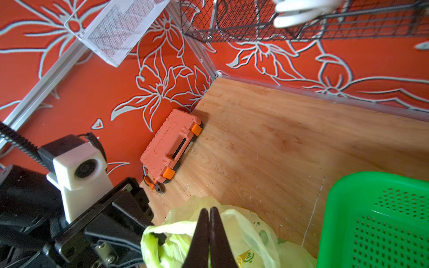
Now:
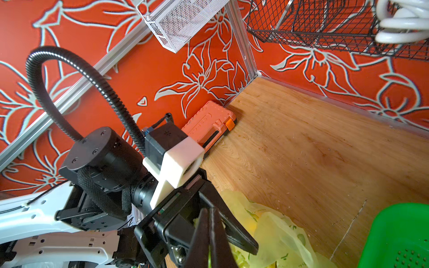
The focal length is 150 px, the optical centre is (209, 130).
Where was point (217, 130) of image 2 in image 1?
[184, 138]
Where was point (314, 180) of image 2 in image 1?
[279, 168]
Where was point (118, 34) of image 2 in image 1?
[49, 57]
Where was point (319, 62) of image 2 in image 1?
[265, 54]
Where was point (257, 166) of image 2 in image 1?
[227, 167]
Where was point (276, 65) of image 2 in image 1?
[231, 62]
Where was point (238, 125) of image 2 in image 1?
[205, 128]
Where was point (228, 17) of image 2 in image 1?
[175, 23]
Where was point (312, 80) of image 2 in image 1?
[264, 72]
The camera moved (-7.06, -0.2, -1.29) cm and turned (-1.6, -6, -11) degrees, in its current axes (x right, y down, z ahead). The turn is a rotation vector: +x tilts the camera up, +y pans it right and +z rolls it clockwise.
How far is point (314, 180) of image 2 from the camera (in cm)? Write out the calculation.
Match in image 1: (279, 168)
Lens distortion: small
Without the rotation = (279, 168) rotated by (1.6, 6, 11) degrees = (290, 180)
Disparity in x = 290 - 314 = -24 px
Pixels from centre = 290 - 209 = 81 px
Depth = (focal length × move right - pixels from centre × move ahead) / disparity = (150 × (-7.06) - 81 × (-1.29)) / (-24) = (-1059 - (-104.49)) / (-24) = -954.51 / (-24) = 39.8 cm
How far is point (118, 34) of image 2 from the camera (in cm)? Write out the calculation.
Match in image 1: (49, 57)
Lens distortion: small, but non-square pixels can throw off triangulation
Estimated depth ≈ 46.8 cm
